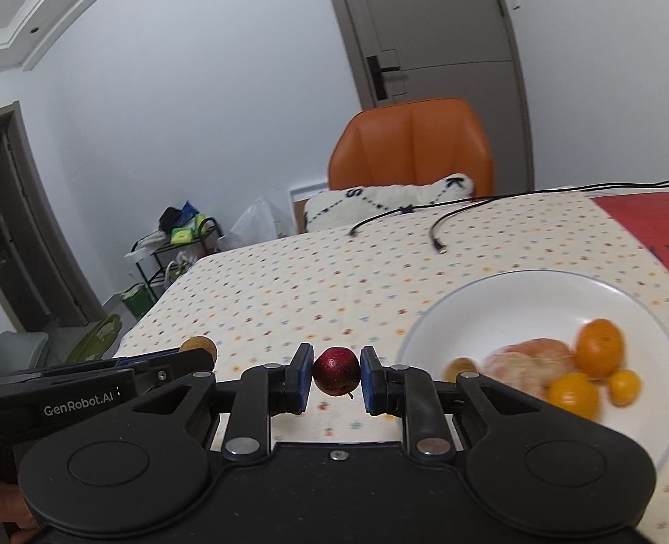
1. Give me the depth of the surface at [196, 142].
66.6 inches
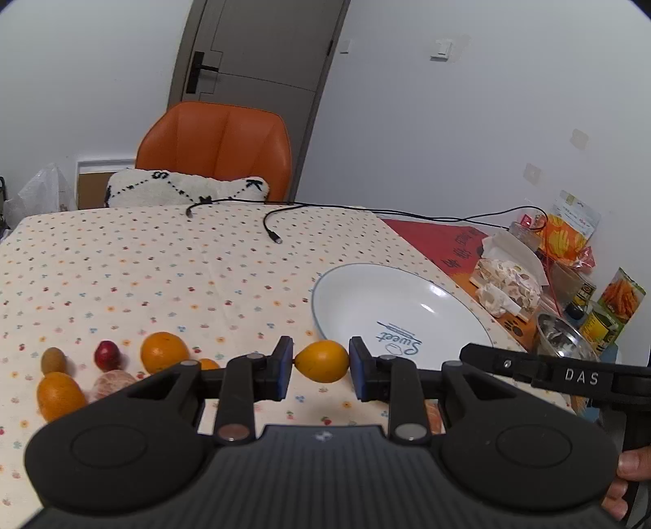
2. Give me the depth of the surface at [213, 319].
11.1 inches
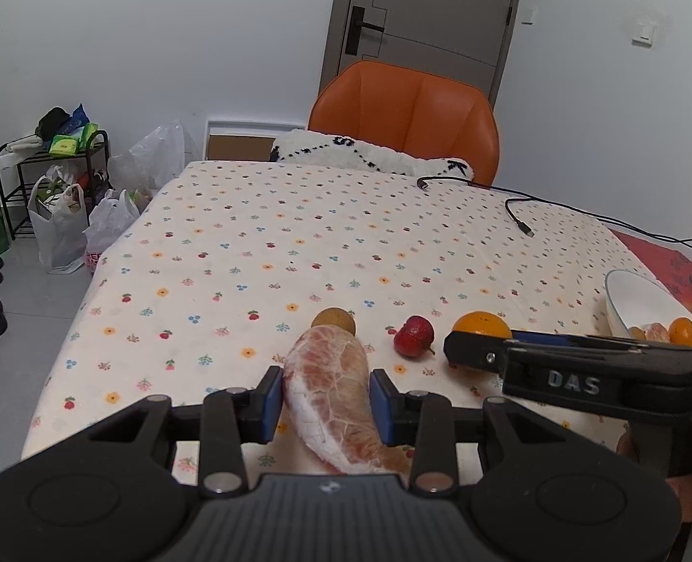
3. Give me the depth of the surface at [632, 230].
24.6 inches
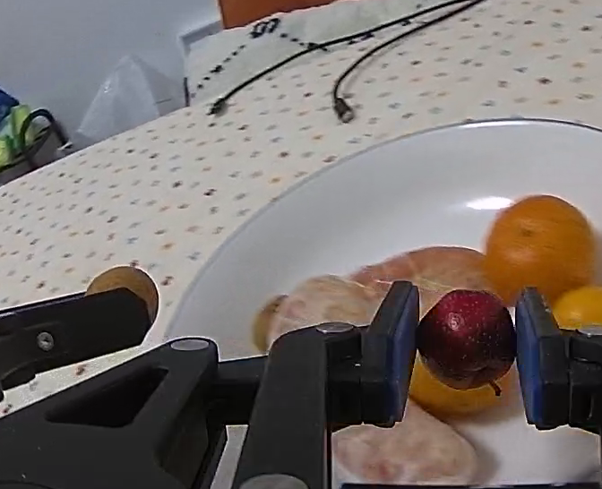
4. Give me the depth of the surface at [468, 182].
11.5 inches
